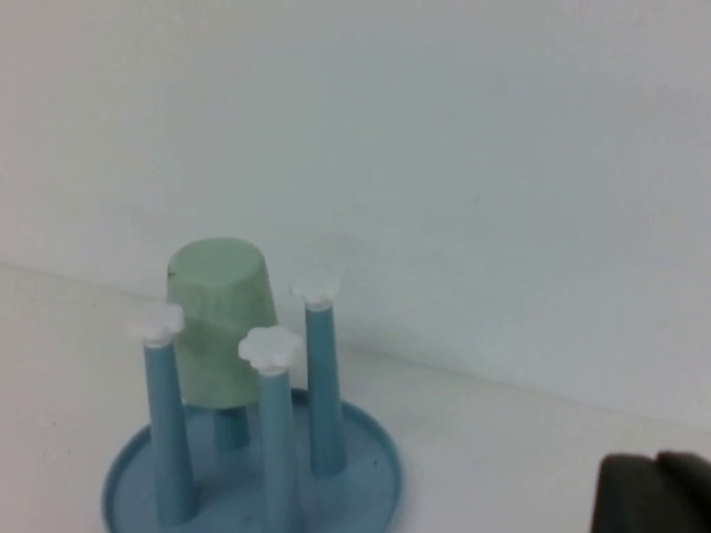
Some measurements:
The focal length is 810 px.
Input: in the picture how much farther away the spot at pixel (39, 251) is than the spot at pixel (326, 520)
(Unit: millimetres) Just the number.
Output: 267
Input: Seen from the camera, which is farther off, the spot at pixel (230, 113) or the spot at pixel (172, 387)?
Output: spot at pixel (230, 113)
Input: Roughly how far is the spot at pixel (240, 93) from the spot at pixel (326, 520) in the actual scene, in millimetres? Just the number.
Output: 292
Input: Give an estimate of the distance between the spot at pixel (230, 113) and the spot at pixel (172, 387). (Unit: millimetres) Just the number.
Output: 231
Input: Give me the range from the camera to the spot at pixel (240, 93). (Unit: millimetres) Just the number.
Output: 562
